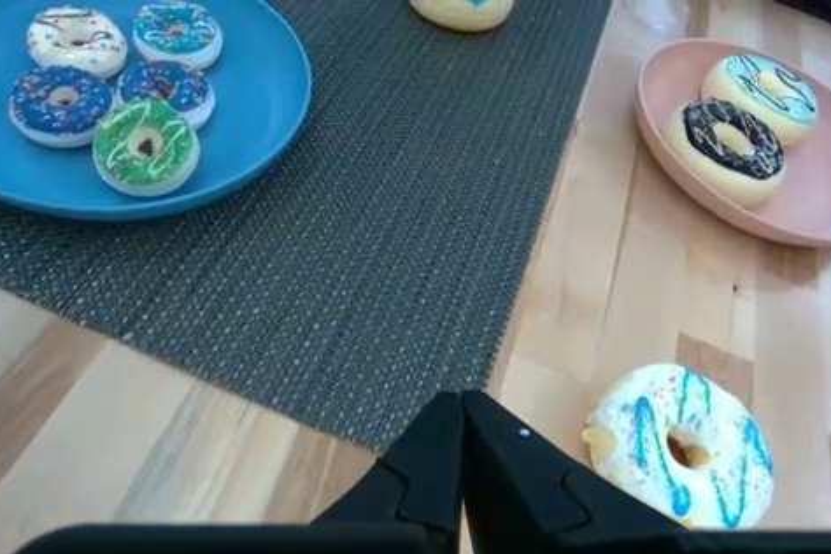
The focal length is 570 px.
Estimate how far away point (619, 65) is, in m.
0.428
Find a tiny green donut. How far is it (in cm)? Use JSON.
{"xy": [146, 142], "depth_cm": 27.1}
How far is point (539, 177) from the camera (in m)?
0.346
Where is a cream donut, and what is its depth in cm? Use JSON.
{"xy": [675, 440], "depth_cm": 25.3}
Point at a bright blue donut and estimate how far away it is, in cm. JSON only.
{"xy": [63, 120], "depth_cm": 27.3}
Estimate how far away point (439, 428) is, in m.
0.087
